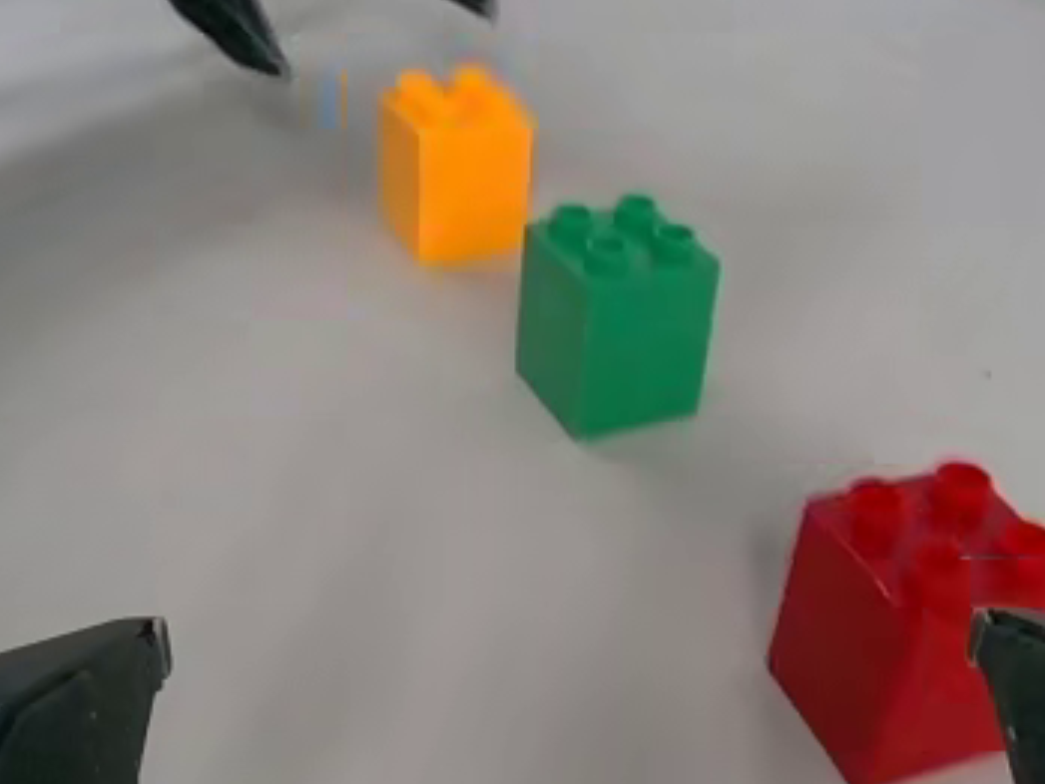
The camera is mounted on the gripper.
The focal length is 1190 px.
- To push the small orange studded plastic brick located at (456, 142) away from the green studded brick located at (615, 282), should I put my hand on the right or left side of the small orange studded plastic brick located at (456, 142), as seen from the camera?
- right
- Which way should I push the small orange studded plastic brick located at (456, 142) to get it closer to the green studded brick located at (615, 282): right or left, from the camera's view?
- right
